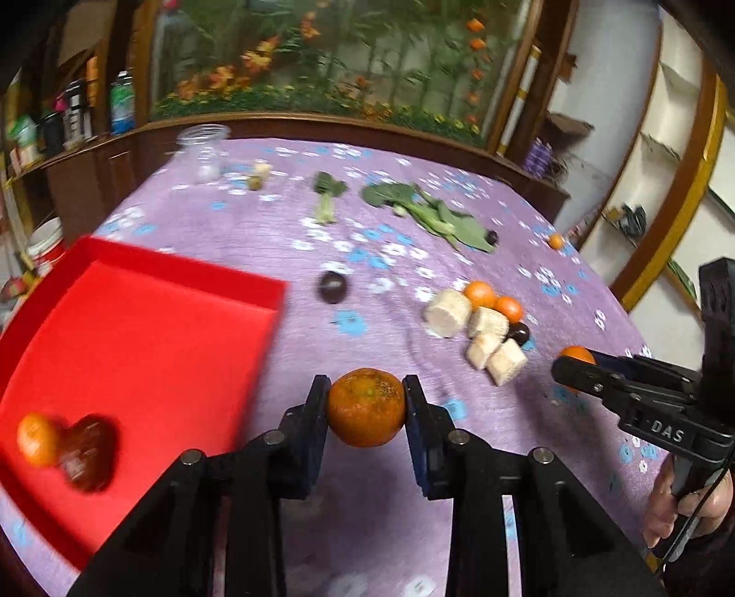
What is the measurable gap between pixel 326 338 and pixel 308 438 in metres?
0.136

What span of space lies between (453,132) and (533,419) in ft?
4.812

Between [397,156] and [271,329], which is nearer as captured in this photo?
[271,329]

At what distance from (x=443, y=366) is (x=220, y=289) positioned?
7.38 inches

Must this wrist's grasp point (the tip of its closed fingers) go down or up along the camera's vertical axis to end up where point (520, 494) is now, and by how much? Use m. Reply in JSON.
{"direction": "down", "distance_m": 0.019}

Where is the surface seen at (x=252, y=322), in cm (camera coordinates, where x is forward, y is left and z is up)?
(20.3, 8.7, -1.0)

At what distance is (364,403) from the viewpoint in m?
0.099

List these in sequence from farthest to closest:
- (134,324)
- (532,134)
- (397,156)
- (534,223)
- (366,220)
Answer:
1. (532,134)
2. (397,156)
3. (534,223)
4. (366,220)
5. (134,324)

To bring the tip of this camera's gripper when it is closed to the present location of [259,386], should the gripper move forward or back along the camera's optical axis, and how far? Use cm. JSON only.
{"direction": "forward", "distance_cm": 3.9}

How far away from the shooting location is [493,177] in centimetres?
135.3

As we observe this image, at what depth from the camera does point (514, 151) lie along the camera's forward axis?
1.335 metres

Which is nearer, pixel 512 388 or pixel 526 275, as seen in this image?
pixel 512 388

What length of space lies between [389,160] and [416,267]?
1.301 feet

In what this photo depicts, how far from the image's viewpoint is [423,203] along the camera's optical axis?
434 millimetres

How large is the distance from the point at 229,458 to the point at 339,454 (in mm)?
96

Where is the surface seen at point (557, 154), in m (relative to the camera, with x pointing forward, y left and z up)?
(1.292, -1.213, 0.983)

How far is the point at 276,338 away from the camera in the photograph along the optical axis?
0.665 ft

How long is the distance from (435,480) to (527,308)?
0.295 metres

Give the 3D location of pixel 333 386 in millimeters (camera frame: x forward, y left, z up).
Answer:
(109, 13, -31)

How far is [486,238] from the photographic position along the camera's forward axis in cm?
39.6

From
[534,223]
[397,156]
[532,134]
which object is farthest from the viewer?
[532,134]

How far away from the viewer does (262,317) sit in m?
0.209

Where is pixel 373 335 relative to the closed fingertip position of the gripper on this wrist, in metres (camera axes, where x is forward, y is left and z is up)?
(0.094, -0.005, 0.014)

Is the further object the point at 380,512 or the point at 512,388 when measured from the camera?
the point at 512,388

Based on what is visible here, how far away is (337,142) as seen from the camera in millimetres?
1117

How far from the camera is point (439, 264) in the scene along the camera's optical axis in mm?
309

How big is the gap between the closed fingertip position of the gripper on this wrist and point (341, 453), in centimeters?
5.8
